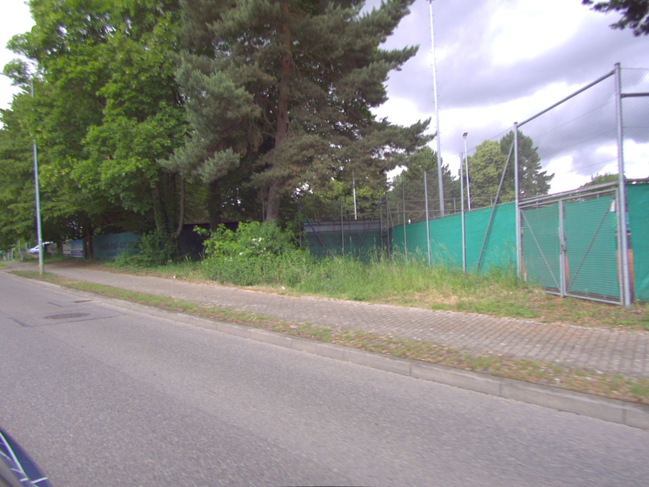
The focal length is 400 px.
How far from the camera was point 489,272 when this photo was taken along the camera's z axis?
11.1 m

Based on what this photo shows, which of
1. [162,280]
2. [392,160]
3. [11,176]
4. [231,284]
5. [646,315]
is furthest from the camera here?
[11,176]

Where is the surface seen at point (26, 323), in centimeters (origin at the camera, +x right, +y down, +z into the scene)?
(-603, 157, 826)

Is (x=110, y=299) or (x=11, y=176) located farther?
(x=11, y=176)

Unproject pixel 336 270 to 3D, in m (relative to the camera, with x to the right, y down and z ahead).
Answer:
(0.36, 0.80, 12.09)

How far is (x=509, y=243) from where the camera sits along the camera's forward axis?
10.4m

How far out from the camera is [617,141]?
6707mm

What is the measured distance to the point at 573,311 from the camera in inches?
269

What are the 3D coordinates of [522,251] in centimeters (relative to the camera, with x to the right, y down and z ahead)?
(477, 19, 973)

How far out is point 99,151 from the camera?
16839 millimetres

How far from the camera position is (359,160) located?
48.4 feet

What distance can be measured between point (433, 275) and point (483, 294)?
2.96 m

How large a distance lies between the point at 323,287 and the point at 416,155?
676 cm

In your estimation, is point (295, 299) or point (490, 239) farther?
point (490, 239)

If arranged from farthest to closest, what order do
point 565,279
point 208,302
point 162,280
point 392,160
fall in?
1. point 162,280
2. point 392,160
3. point 208,302
4. point 565,279

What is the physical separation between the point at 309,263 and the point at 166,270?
802cm

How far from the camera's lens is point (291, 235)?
16708mm

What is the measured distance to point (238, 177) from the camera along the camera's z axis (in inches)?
770

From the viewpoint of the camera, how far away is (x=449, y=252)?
14029 mm

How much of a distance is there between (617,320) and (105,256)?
103 ft

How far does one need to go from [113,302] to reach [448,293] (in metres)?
8.67

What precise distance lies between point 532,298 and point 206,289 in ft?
27.9

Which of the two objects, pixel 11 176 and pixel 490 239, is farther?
pixel 11 176
